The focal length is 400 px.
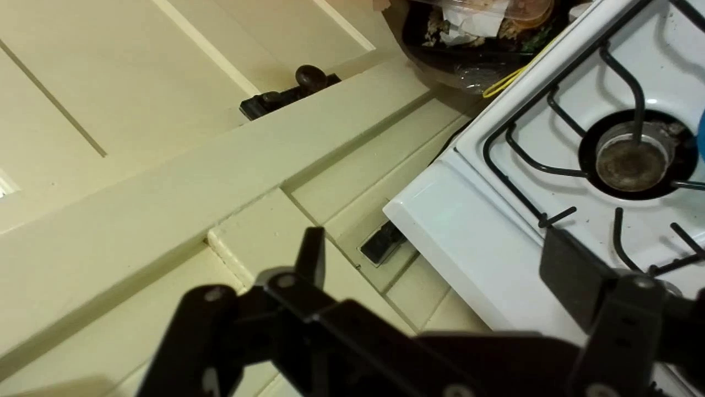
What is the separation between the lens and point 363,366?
0.081 meters

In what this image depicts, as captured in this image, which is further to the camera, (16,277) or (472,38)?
(472,38)

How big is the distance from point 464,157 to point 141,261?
0.377m

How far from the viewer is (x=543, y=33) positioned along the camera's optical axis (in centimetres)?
57.6

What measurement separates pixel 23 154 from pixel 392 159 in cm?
46.4

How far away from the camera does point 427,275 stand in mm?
508

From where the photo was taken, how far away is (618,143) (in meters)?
0.400

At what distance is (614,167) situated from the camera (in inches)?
16.25

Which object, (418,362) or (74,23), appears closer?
(418,362)

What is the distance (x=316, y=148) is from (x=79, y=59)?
388mm

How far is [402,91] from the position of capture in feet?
2.232

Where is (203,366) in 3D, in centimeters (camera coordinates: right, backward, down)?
(-3.1, -8.3, 3.4)

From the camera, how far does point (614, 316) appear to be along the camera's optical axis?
9.4cm

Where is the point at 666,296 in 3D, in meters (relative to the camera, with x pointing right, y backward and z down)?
(0.086, -0.112, 0.027)

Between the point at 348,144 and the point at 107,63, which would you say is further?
the point at 107,63

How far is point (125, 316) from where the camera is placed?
34.0cm

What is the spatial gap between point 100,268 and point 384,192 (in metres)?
0.340

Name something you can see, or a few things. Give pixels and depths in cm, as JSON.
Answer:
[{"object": "wall", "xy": [352, 160], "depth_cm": 56.4}]
